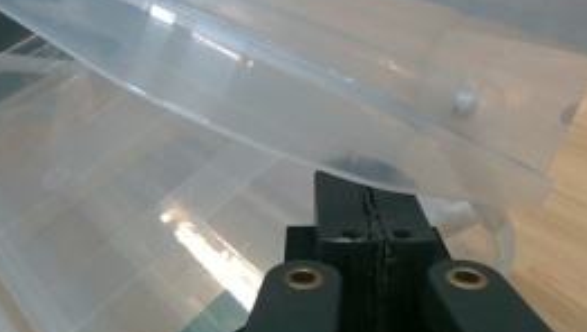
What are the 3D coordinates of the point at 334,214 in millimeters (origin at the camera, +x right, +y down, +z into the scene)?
(8, 9, 89)

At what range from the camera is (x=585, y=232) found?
30.5 centimetres

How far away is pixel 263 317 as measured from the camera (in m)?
0.063

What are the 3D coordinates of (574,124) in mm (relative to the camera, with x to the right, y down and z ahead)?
(221, -33, 372)

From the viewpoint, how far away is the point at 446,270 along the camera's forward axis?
73mm

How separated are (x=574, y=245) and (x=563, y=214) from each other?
0.025 metres

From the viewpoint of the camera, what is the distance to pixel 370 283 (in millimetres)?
81

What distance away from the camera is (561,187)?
333 millimetres

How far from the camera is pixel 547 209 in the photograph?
323mm

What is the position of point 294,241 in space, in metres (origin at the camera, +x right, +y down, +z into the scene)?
(0.000, 0.014, 0.091)

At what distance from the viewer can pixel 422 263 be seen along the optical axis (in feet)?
0.264

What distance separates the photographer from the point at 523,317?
0.061 meters

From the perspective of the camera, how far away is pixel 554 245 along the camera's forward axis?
0.994ft
